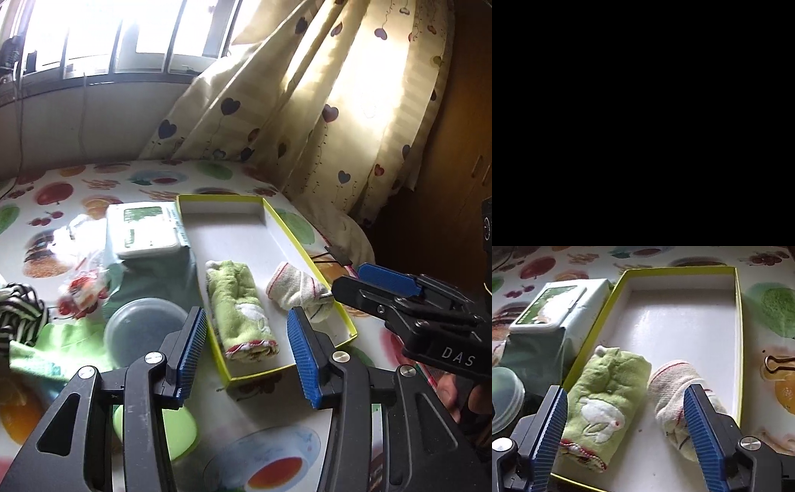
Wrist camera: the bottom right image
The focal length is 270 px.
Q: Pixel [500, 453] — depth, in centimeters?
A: 7.4
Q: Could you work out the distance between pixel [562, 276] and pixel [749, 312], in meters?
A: 0.336
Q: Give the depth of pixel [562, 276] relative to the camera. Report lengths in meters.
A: 0.463
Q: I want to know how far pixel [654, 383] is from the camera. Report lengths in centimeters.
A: 21.4
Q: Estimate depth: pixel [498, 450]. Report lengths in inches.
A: 2.9
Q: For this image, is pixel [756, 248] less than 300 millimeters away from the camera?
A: No.
